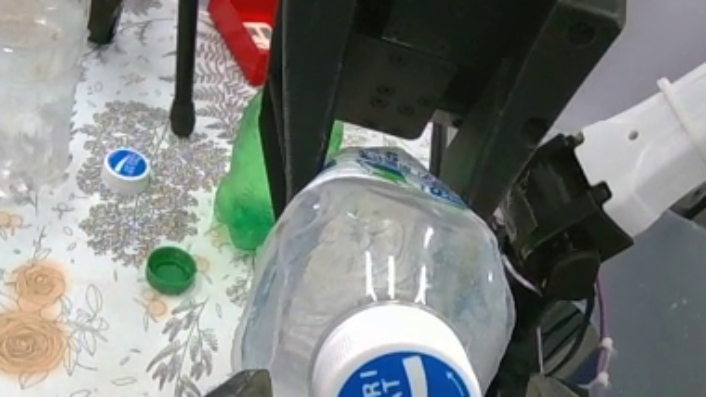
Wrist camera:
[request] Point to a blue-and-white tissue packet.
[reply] This photo doesn't show any blue-and-white tissue packet.
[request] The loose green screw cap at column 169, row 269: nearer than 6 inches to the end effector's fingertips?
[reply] nope
